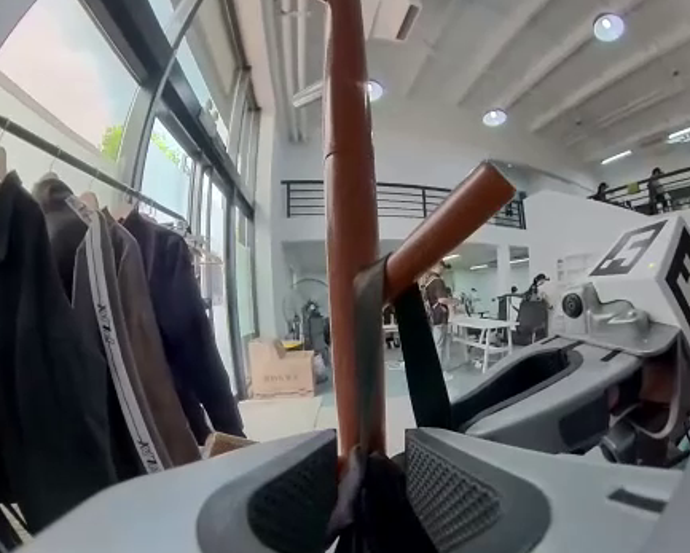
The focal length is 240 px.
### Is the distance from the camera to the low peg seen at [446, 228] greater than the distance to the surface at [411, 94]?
no

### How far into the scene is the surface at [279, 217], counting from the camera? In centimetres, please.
438.0 centimetres

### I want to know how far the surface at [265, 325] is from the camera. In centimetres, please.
353.6 centimetres

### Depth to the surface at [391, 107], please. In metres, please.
5.140 metres

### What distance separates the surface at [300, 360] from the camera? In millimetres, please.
2595 millimetres

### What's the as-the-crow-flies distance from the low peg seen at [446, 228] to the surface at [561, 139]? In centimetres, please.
897.9 centimetres

